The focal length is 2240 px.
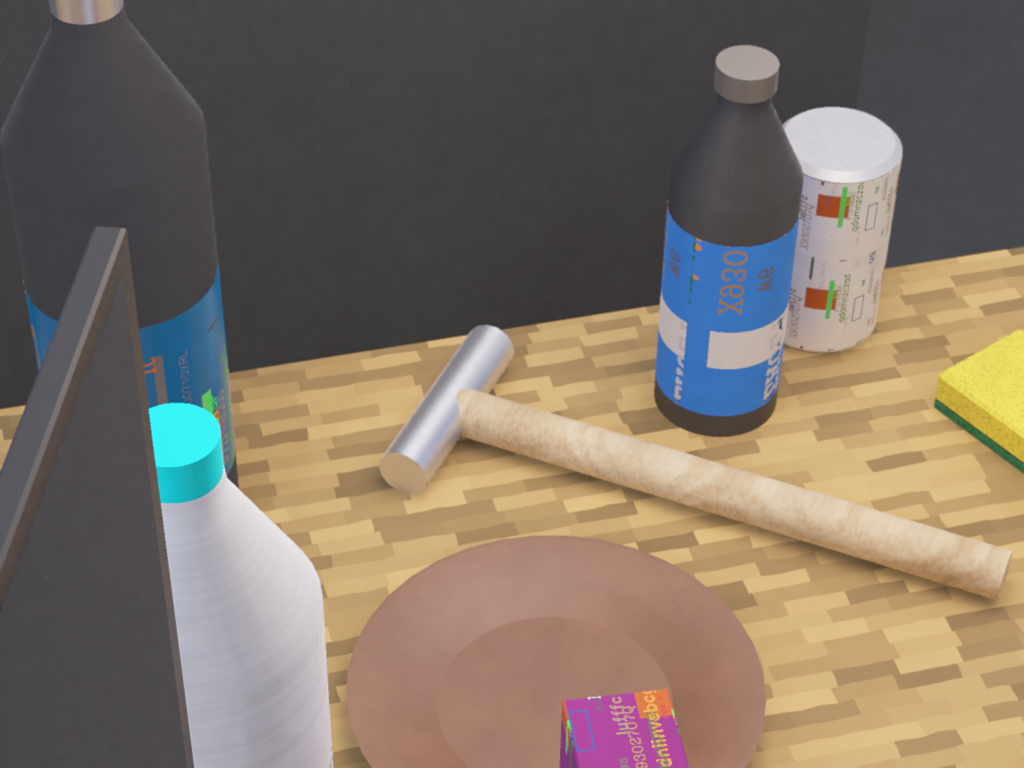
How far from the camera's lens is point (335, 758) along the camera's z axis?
1.007 m

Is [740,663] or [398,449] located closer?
[740,663]

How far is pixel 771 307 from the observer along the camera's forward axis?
1.123m

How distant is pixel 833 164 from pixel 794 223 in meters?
0.064

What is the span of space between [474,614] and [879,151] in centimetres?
32.4

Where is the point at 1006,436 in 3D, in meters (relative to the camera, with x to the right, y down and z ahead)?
(0.254, 0.027, 1.151)

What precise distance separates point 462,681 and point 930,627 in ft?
0.745

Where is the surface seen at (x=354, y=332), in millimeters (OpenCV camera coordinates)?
(-113, -37, 1612)

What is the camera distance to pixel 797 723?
3.367 ft

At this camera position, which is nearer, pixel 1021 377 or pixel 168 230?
pixel 168 230

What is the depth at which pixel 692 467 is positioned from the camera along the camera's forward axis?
1.117 m

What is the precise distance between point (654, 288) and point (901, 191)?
3.767 ft

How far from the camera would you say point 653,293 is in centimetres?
166.2

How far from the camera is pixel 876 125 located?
1.175 metres

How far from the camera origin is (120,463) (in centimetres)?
56.1

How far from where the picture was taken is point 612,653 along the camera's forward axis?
1052 mm

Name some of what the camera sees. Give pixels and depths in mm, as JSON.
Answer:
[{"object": "bottle", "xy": [729, 256], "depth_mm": 1093}, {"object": "can", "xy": [840, 226], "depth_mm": 1162}]

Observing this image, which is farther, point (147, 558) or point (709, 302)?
point (709, 302)
